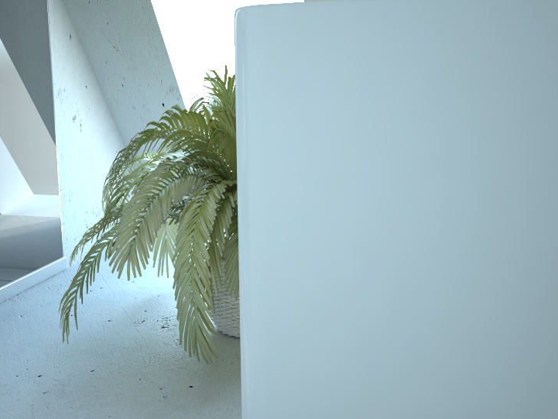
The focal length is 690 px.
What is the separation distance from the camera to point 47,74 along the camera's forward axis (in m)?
2.88

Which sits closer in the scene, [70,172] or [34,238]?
[34,238]

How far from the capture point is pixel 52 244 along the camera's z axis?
117 inches

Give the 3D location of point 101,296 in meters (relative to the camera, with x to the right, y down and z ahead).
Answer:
(-0.71, 0.35, 2.72)

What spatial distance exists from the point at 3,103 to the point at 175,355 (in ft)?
4.03

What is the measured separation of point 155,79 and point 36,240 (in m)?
0.94

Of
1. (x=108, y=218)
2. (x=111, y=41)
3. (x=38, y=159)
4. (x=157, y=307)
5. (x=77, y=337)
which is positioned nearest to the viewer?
(x=108, y=218)

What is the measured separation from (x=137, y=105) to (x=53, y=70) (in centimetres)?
54

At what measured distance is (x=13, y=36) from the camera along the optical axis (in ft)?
8.65

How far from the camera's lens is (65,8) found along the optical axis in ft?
9.80

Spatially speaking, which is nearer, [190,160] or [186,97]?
[190,160]

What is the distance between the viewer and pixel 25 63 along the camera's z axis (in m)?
2.73

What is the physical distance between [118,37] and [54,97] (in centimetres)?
40

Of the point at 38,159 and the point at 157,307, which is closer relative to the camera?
the point at 157,307

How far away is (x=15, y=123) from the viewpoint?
2680 mm

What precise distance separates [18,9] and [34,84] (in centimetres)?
31

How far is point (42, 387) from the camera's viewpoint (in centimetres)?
194

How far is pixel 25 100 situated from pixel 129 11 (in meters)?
0.61

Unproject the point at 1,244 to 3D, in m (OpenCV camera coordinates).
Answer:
(-1.08, 0.14, 2.64)

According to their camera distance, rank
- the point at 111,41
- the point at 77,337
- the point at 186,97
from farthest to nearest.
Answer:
the point at 186,97, the point at 111,41, the point at 77,337

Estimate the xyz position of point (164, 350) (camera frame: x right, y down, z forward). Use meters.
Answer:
(-0.37, 0.45, 2.20)

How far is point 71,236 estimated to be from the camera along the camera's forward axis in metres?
3.13

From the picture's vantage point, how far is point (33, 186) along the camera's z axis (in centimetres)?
282
